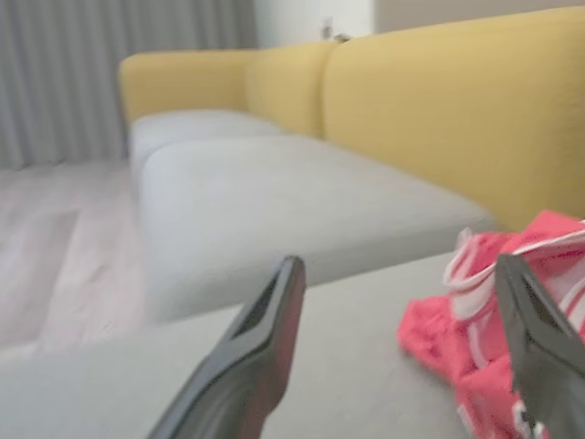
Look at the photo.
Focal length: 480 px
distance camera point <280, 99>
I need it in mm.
About 2167 millimetres from the camera.

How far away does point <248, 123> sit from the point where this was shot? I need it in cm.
214.0 centimetres from the camera.

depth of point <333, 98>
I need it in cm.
I'd say 162.6 centimetres.

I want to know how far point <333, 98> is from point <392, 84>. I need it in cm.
The distance is about 43.8 centimetres.

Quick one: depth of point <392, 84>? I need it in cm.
About 120.8 centimetres from the camera.

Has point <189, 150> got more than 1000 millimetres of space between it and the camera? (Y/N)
Y

